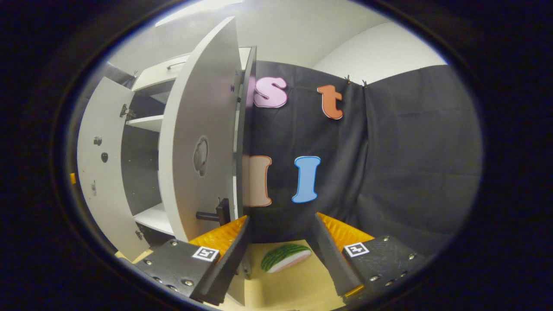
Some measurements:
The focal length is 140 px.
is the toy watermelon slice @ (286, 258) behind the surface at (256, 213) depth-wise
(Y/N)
N

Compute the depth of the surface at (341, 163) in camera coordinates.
Roughly 80.1 cm.

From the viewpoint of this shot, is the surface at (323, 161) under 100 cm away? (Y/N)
Y

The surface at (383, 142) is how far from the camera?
I'd estimate 71.4 cm.

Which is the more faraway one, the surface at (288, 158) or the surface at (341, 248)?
The surface at (288, 158) is further away.

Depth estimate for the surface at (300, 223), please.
I'd say 78.0 cm.

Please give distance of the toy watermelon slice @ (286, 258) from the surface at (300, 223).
About 30.5 cm.

